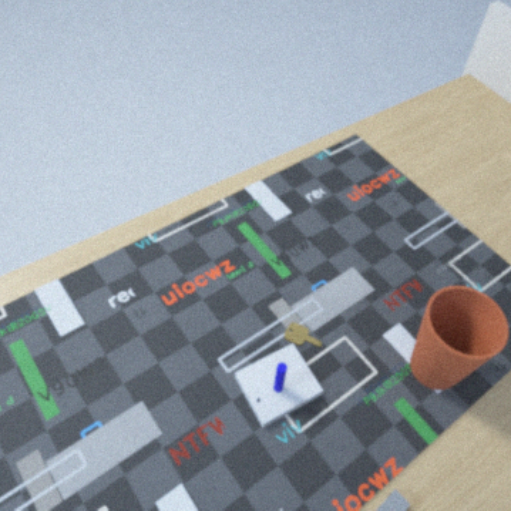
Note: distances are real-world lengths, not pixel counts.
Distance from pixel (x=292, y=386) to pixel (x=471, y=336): 19.3cm
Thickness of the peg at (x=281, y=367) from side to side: 1.0cm
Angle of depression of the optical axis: 54 deg
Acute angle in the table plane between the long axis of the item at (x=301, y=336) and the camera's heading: 64 deg
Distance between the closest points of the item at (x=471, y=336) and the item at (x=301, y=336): 9.7cm
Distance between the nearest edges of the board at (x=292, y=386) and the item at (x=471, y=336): 10.1cm
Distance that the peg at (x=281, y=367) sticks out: 5.0cm
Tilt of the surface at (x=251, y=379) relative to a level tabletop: 0 deg
